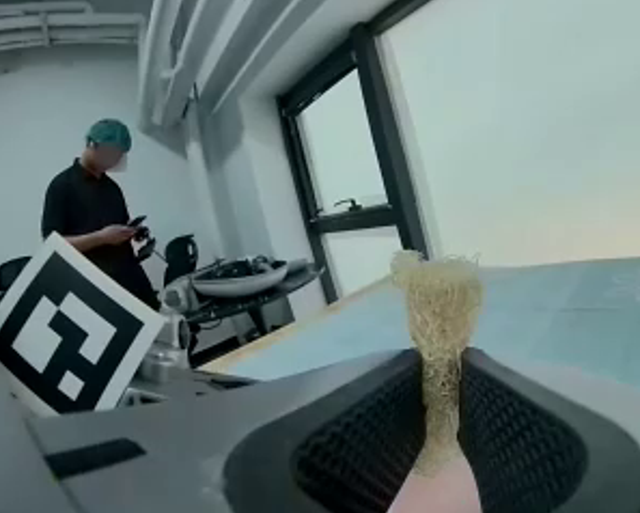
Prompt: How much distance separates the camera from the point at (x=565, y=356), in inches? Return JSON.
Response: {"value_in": 14.3}

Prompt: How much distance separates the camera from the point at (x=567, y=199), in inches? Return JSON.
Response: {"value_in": 32.3}

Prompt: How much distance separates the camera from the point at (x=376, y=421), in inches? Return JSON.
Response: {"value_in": 3.4}

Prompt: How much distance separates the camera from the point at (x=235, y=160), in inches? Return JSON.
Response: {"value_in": 91.2}

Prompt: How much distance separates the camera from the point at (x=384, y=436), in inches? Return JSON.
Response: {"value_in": 3.5}

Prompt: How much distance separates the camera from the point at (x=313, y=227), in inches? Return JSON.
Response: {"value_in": 87.9}

